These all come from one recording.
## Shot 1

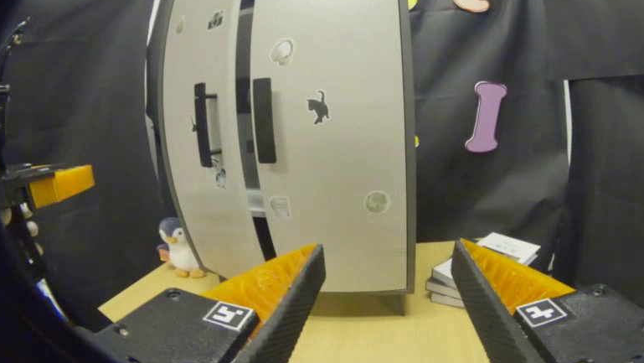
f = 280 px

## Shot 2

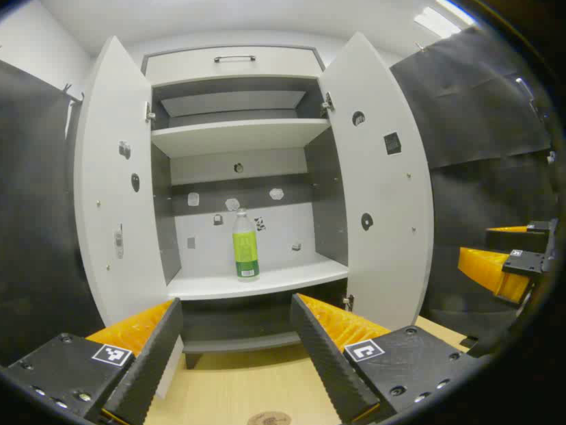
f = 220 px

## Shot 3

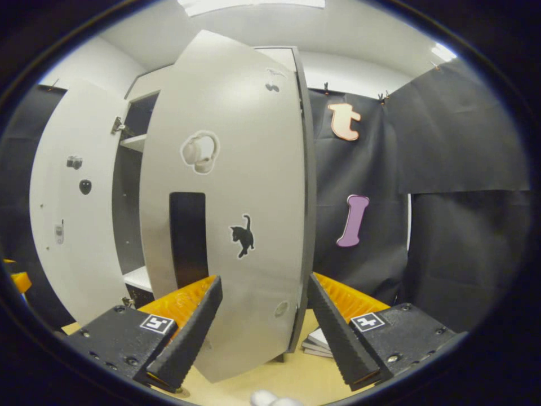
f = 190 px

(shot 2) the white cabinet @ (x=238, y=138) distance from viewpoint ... 22.4 inches.
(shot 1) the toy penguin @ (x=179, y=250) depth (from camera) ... 29.8 inches.
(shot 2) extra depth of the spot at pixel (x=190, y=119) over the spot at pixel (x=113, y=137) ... 16.1 inches.
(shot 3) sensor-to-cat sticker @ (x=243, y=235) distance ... 9.7 inches.
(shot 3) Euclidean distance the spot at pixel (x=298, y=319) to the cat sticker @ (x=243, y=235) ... 10.1 inches.
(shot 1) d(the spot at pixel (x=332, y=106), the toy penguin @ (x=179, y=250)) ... 28.5 inches.
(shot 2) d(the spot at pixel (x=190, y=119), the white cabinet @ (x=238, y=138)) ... 9.6 inches.
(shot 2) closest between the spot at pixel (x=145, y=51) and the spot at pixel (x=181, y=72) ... The spot at pixel (x=181, y=72).
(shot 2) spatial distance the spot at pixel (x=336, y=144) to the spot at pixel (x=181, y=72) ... 17.6 inches.
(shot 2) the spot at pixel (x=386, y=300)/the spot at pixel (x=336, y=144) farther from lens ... The spot at pixel (x=336, y=144).
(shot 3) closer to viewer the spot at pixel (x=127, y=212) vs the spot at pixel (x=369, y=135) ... The spot at pixel (x=127, y=212).
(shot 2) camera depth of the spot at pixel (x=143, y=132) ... 14.0 inches.
